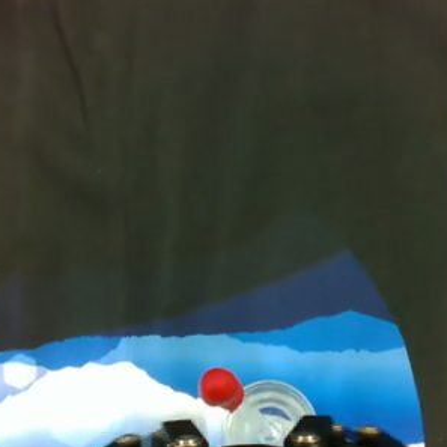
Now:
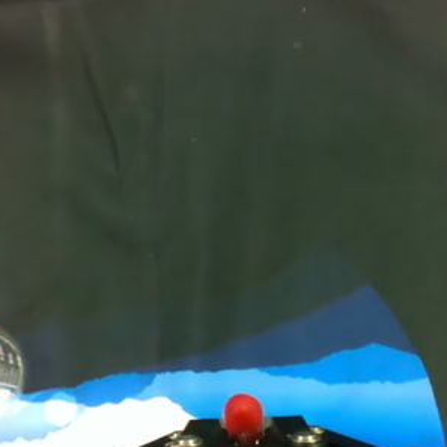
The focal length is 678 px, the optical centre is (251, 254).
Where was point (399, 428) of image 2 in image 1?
[374, 399]
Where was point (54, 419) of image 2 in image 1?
[13, 381]
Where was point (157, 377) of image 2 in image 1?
[122, 340]
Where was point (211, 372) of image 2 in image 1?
[179, 337]
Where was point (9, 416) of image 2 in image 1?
out of view
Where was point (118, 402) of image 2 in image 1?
[80, 366]
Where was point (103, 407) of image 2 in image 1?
[64, 370]
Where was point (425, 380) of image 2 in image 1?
[402, 350]
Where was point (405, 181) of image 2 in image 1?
[389, 141]
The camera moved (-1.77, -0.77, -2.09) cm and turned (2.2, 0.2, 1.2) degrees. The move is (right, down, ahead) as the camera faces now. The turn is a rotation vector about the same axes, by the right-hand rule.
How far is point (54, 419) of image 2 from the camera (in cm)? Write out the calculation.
Match in image 1: (13, 381)
Lens distortion: small
Corrected for the turn = (13, 381) rotated by (-2.2, -0.2, -1.2) degrees = (11, 413)
Parallax in x = 11 − 54 = -43 px
Pixels from centre = 11 − 251 = -240 px
Depth = (focal length × move right − pixels from centre × move ahead) / parallax = (678 × (-1.77) − (-240) × (-2.09)) / (-43) = (-1200.06 − 501.6) / (-43) = -1701.66 / (-43) = 39.6 cm
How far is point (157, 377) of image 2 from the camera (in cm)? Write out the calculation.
Match in image 1: (122, 340)
Lens distortion: small
Corrected for the turn = (122, 340) rotated by (-2.2, -0.2, -1.2) degrees = (121, 369)
Parallax in x = 121 − 157 = -36 px
Pixels from centre = 121 − 251 = -130 px
Depth = (focal length × move right − pixels from centre × move ahead) / parallax = (678 × (-1.77) − (-130) × (-2.09)) / (-36) = (-1200.06 − 271.7) / (-36) = -1471.76 / (-36) = 40.9 cm
